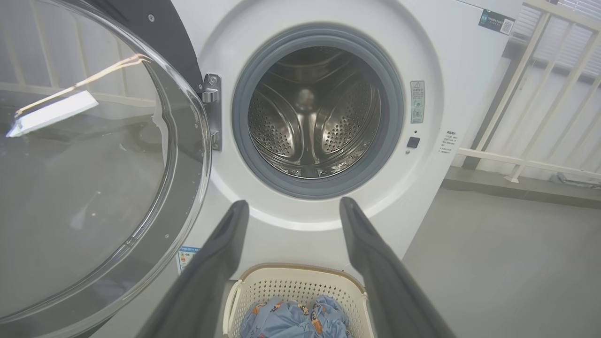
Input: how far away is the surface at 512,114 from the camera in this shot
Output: About 1442 mm.
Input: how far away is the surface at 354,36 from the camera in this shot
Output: About 384 mm.
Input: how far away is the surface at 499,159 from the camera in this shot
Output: About 1578 mm.
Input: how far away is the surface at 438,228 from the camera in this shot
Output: About 1068 mm.
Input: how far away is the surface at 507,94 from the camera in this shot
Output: About 1369 mm.
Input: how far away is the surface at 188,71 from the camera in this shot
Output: About 322 mm.
